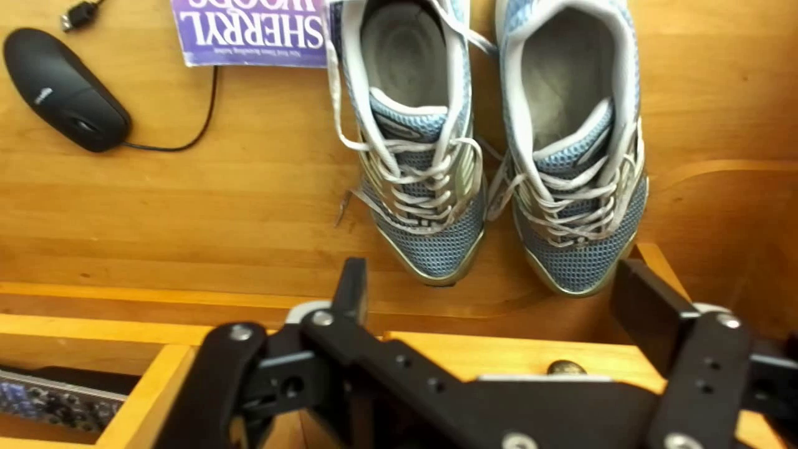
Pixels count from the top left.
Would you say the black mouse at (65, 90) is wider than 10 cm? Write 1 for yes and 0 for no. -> 0
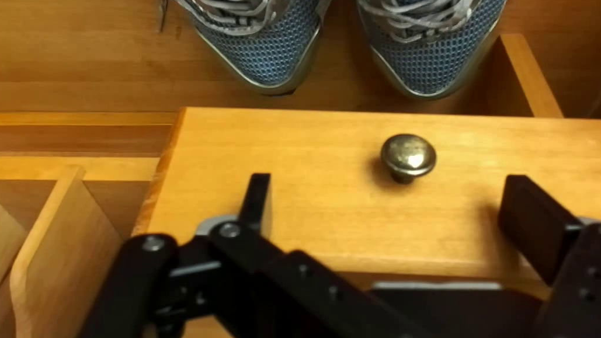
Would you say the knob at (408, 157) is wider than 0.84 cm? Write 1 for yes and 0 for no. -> 1
